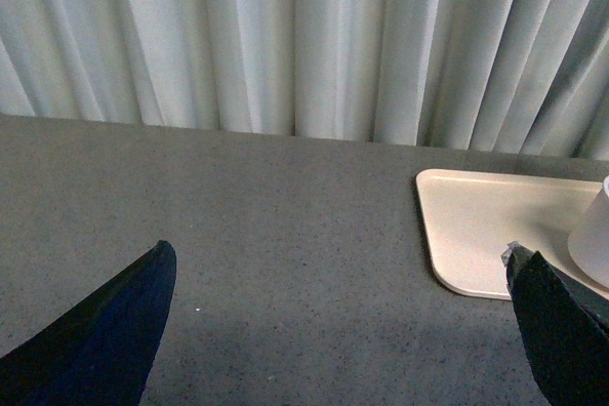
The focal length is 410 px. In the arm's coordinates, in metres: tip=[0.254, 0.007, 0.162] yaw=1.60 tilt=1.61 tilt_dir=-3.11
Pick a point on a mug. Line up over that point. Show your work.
Mug: pixel (599, 242)
Spot straight below the gripper: below the picture
Offset right in the picture ~ 0.268 m
Offset up in the picture ~ 0.217 m
Picture right, in the arm's axes = (cos(yaw), sin(yaw)) = (cos(1.60), sin(1.60)) = (-0.029, 1.000)
Picture up, in the arm's axes = (-sin(yaw), cos(yaw)) = (-1.000, -0.029)
Move = offset right * picture right + offset up * picture up = 0.268 * (-0.029, 1.000) + 0.217 * (-1.000, -0.029) = (-0.225, 0.262) m
Goal = tip + move = (0.254, 0.007) + (-0.225, 0.262) = (0.029, 0.269) m
Length of the move = sqrt((-0.225)**2 + 0.262**2) = 0.345 m
Lined up before the move (within 0.02 m)? 0.345 >= 0.02, so no
